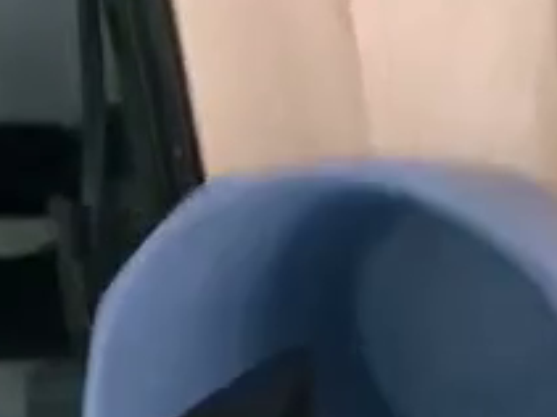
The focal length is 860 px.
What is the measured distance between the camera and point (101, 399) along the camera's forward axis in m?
0.14

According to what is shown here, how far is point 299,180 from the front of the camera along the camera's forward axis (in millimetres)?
131

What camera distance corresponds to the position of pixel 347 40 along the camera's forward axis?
221 millimetres

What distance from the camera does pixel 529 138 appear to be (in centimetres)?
20.2

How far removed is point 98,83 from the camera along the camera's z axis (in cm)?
25.2

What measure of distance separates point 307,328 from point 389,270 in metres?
0.03

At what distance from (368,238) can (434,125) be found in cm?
3.3

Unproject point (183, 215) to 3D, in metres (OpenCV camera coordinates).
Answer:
(-0.014, 0.001, 0.132)

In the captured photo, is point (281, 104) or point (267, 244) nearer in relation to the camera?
point (267, 244)

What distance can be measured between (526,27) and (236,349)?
10.2 cm

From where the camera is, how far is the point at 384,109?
21.9cm

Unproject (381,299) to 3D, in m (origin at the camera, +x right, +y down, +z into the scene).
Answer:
(0.027, 0.023, 0.219)

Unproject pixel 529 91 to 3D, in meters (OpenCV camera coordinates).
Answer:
(0.061, -0.028, 0.201)

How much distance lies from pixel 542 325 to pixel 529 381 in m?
0.01

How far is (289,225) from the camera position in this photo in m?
0.17

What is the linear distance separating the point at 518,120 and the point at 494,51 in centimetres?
1.8

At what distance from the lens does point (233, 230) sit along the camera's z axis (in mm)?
148

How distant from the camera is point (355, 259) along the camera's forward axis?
21.6 cm
